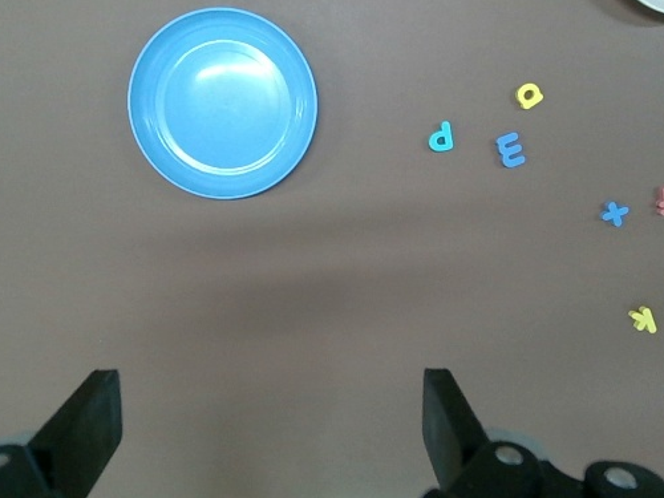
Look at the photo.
Q1. how wide would u say the blue plate at (222, 102) is
(Unit: mm) Tell me briefly.
A1. Roughly 202 millimeters.

Q2. Tell me how far into the scene the blue plate at (222, 102) sits, measured from the camera. (Unit: mm) Answer in a sentence.
A2. The camera is 556 millimeters from the blue plate at (222, 102).

